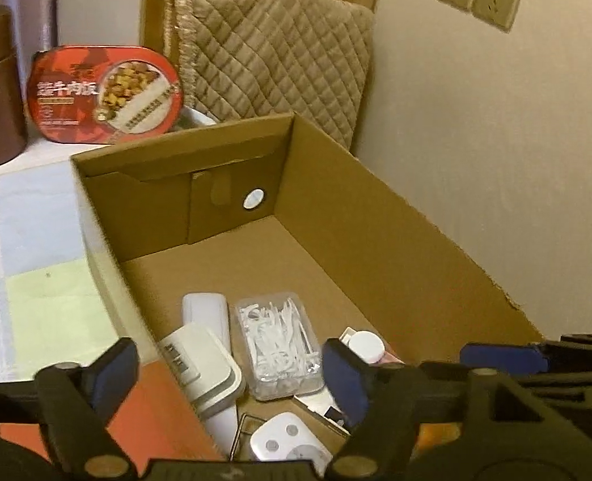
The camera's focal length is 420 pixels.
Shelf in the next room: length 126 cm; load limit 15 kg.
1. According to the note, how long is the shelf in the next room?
126 cm
2. distance camera the spot at pixel (278,300)
[mm] No need to be exact.
357 millimeters
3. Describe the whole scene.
An open cardboard box holds several small, mostly white items, including a clear container of thin white pieces. Behind it are a red food package, a dark brown container and a chair with a quilted tan cover, next to a plain wall. Dark gripper parts show along the bottom of the view.
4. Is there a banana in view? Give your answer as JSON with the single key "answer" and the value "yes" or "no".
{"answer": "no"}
5. camera to the white case @ (202,365) distance pls
[mm] No need to be exact.
283 millimeters
6. What is the range offset of the spot at pixel (389,9) behind the cardboard box @ (384,200)? [mm] No need to be exact.
448 millimeters
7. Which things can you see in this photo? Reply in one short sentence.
I can see an open cardboard box holding white items and a clear container of white picks, a red food package, a dark brown container, a quilted chair cover and parts of a gripper.
8. Answer this for the image: the spot at pixel (364,51) closer to the camera than the red meal tray @ (105,96)?
No
